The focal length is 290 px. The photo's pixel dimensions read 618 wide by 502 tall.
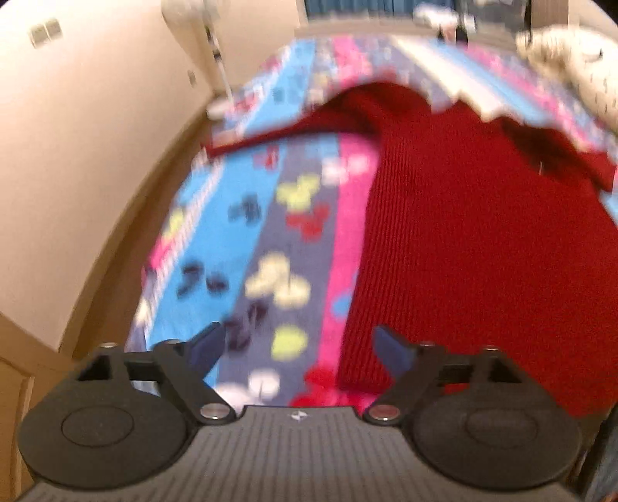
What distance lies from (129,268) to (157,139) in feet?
2.701

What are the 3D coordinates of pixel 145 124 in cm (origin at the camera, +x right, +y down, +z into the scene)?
(-86.7, -74.2, 130.6)

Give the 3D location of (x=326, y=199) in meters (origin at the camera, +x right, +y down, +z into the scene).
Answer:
(0.036, -0.083, 0.399)

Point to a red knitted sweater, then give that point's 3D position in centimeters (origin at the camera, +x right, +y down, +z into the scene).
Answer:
[464, 239], at (19.8, -2.2, 30.9)

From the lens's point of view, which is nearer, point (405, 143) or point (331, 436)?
point (331, 436)

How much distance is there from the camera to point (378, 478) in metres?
0.040

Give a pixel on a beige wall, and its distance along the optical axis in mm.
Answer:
(77, 135), 865 mm

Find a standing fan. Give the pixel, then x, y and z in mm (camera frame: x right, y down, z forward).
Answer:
(216,50), at (-588, -1447, 1556)

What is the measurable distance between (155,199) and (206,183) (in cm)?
107.1

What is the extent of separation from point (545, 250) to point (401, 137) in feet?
0.960

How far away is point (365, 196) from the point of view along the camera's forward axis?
1.290ft

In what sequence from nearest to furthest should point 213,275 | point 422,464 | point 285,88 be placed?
point 422,464 → point 213,275 → point 285,88

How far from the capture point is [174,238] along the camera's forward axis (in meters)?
0.399

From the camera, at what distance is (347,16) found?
6.203ft

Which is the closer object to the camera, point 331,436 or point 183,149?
point 331,436

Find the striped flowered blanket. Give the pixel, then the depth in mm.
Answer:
(240,239), 372 mm

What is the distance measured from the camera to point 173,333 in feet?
1.000

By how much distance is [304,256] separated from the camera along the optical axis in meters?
0.340

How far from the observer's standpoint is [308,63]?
91.3 centimetres

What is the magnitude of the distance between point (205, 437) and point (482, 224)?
38.1 centimetres

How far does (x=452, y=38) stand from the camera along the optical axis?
140.4 centimetres
